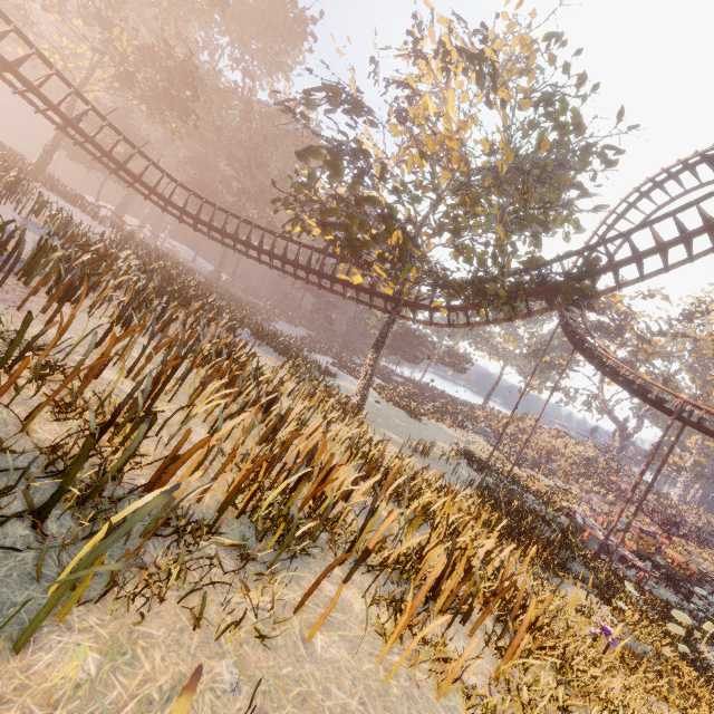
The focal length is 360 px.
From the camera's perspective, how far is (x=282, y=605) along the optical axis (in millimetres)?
3680

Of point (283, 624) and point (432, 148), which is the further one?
point (432, 148)

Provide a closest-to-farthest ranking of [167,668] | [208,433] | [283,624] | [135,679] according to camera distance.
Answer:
[135,679]
[167,668]
[283,624]
[208,433]

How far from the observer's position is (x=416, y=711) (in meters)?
3.53

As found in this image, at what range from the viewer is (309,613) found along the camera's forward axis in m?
3.83

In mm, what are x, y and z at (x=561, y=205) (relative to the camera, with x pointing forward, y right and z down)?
(14680, 8418, -6216)

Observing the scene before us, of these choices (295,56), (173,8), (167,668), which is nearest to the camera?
(167,668)

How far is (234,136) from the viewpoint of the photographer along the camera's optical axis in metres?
51.3

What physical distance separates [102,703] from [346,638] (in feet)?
8.15

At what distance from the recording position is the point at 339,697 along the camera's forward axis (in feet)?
10.2

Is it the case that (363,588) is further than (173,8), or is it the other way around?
(173,8)

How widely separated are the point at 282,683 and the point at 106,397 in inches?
149

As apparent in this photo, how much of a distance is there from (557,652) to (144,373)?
9.04 meters

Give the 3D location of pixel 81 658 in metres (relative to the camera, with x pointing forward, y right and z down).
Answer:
(2.15, -1.66, 1.82)

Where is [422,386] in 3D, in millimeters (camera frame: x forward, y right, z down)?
(68375, 12500, 5662)

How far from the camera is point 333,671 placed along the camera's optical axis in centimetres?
333

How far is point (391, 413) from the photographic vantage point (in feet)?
96.3

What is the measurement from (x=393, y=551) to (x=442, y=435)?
26.7m

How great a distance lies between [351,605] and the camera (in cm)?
444

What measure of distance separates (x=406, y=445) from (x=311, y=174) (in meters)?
16.0

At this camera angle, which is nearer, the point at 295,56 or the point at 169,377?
the point at 169,377

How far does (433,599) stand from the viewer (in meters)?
5.88

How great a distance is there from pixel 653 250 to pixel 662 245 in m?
0.33
